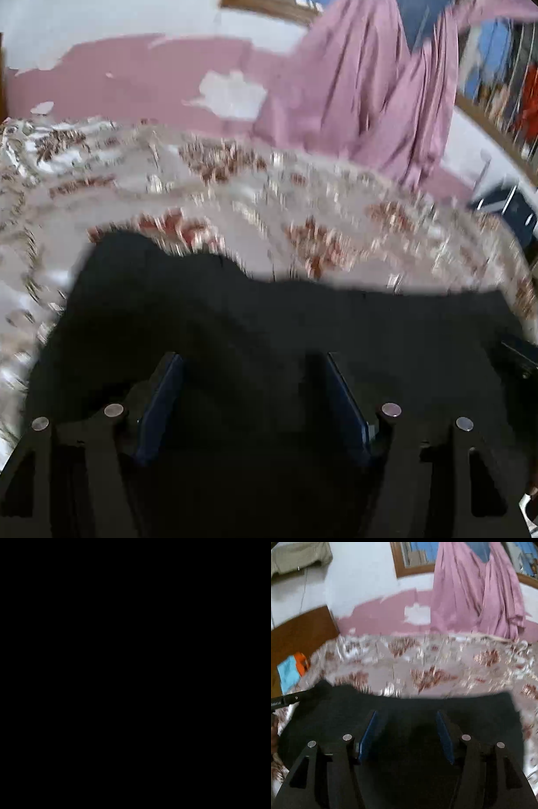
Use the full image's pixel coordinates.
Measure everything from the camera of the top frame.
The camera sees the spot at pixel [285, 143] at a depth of 84.5 cm.
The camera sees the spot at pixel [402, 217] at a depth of 64.2 cm.
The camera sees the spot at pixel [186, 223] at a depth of 30.8 cm.
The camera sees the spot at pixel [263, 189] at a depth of 53.5 cm.
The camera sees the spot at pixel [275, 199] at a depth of 53.0 cm.
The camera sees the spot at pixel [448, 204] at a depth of 93.1 cm.
